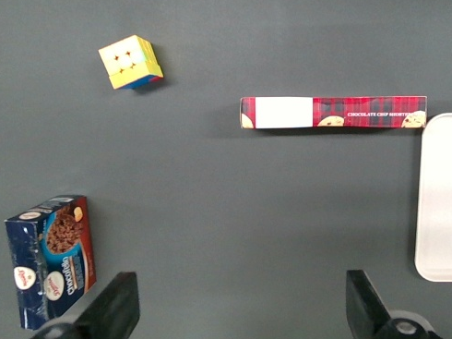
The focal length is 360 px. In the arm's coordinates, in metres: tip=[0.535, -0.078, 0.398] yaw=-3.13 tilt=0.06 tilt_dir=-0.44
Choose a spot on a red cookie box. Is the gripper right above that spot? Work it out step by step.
Red cookie box: pixel (334, 112)
Where the gripper would land: (269, 155)
Error right in the picture: about 0.084 m
Error up in the picture: about 0.067 m
Picture right, in the arm's axes = (cos(yaw), sin(yaw)) = (cos(-3.13), sin(-3.13)) = (-1.000, -0.012)
Picture up, in the arm's axes = (-sin(yaw), cos(yaw)) = (0.012, -1.000)
Move = error right * picture right + error up * picture up = 0.084 * (-1.000, -0.012) + 0.067 * (0.012, -1.000) = (-0.083, -0.068) m
Goal = tip + move = (0.535, -0.078) + (-0.083, -0.068) = (0.452, -0.146) m
Distance to move = sqrt((-0.083)^2 + (-0.068)^2) = 0.107 m
Lined up (within 0.02 m)? 0.107 >= 0.02, so no
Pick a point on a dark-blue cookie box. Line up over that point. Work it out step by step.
Dark-blue cookie box: pixel (49, 258)
Where the gripper would land: (269, 155)
Error right in the picture: about -0.299 m
Error up in the picture: about -0.128 m
Picture right, in the arm's axes = (cos(yaw), sin(yaw)) = (cos(-3.13), sin(-3.13)) = (-1.000, -0.012)
Picture up, in the arm's axes = (-sin(yaw), cos(yaw)) = (0.012, -1.000)
Move = error right * picture right + error up * picture up = -0.299 * (-1.000, -0.012) + (-0.128) * (0.012, -1.000) = (0.297, 0.132) m
Goal = tip + move = (0.535, -0.078) + (0.297, 0.132) = (0.832, 0.054) m
Distance to move = sqrt(0.297^2 + 0.132^2) = 0.325 m
Lined up before the move (within 0.02 m)? 0.325 >= 0.02, so no
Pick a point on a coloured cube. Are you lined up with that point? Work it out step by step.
Coloured cube: pixel (131, 63)
Where the gripper would land: (269, 155)
Error right in the picture: about -0.182 m
Error up in the picture: about 0.134 m
Picture right, in the arm's axes = (cos(yaw), sin(yaw)) = (cos(-3.13), sin(-3.13)) = (-1.000, -0.012)
Picture up, in the arm's axes = (-sin(yaw), cos(yaw)) = (0.012, -1.000)
Move = error right * picture right + error up * picture up = -0.182 * (-1.000, -0.012) + 0.134 * (0.012, -1.000) = (0.184, -0.132) m
Goal = tip + move = (0.535, -0.078) + (0.184, -0.132) = (0.719, -0.210) m
Distance to move = sqrt(0.184^2 + (-0.132)^2) = 0.226 m
Lined up (within 0.02 m)? 0.226 >= 0.02, so no
